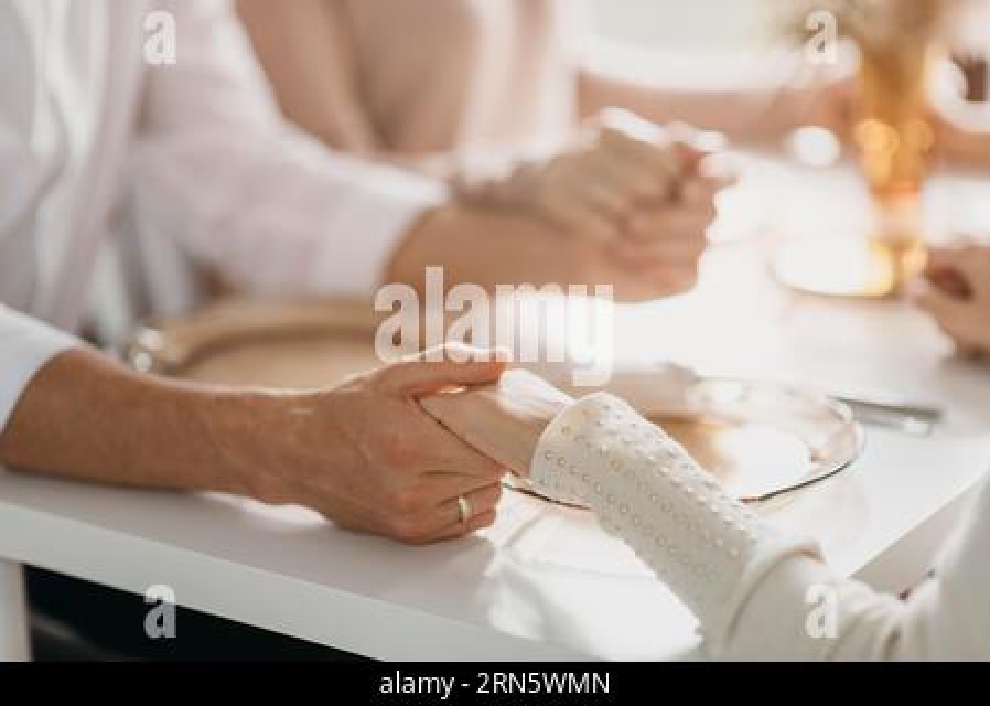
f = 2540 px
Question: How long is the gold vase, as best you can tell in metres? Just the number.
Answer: 0.24

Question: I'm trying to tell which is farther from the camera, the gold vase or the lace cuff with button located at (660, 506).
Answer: gold vase

